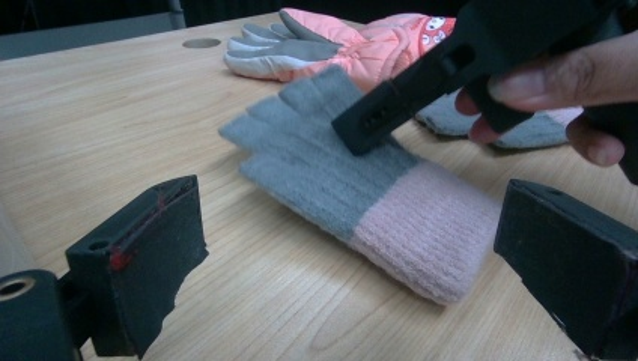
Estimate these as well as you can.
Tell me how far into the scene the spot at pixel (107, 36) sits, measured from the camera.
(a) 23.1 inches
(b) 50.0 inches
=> b
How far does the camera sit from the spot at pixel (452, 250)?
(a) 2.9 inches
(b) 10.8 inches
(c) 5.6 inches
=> c
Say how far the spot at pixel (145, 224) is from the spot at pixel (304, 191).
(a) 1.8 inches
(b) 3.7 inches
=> b
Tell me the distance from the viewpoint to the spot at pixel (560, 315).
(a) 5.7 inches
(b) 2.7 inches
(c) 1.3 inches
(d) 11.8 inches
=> b
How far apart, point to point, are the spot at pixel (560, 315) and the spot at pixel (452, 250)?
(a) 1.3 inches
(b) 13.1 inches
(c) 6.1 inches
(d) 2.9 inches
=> d
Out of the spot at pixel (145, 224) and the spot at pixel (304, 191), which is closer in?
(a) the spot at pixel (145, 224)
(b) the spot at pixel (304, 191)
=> a
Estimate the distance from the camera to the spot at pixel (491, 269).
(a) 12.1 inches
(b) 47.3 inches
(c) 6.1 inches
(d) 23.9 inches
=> c
